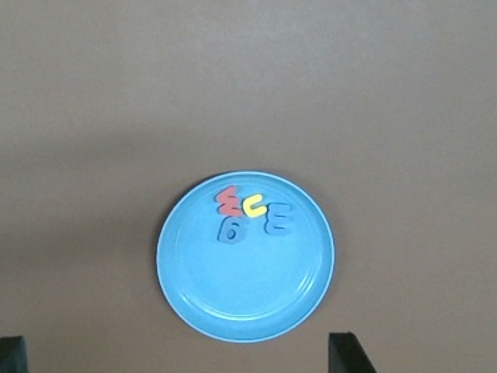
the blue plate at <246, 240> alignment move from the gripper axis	2 inches right and 3 inches down
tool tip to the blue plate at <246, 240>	17 inches
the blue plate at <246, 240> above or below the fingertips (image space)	above
